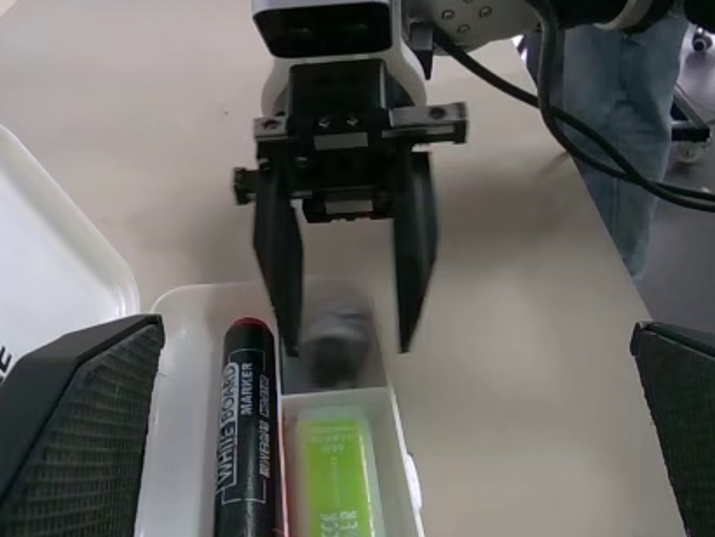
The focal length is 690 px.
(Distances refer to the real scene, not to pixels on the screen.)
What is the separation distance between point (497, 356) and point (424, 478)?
0.205 ft

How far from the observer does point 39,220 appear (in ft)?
0.762

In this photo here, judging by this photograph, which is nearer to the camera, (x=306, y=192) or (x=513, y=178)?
(x=306, y=192)

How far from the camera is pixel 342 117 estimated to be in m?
0.238

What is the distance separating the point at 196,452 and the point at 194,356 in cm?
4.5

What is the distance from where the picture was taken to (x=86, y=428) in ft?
0.236

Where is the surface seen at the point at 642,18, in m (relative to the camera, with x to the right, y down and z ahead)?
(0.130, -0.114, 0.316)

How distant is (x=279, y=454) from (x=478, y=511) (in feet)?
0.229

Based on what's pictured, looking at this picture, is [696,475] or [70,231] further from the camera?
[70,231]

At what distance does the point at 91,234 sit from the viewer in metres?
0.252

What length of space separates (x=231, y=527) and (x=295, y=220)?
10.9cm

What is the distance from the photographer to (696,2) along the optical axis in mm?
304

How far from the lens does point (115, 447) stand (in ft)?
0.263

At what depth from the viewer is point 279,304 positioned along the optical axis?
236mm

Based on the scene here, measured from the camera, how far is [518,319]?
291 millimetres

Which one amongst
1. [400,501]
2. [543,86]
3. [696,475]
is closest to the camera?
[696,475]

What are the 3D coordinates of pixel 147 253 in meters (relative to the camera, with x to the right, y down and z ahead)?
(-0.098, -0.007, 0.321)

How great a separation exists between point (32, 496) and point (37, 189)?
19.3 centimetres

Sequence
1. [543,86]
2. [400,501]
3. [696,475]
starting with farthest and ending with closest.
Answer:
1. [543,86]
2. [400,501]
3. [696,475]

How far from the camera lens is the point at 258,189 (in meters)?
0.240

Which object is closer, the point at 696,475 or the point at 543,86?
the point at 696,475

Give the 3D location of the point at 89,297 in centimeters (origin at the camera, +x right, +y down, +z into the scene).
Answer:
(-9.6, 1.0, 24.5)

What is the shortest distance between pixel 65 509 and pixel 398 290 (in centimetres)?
17.0
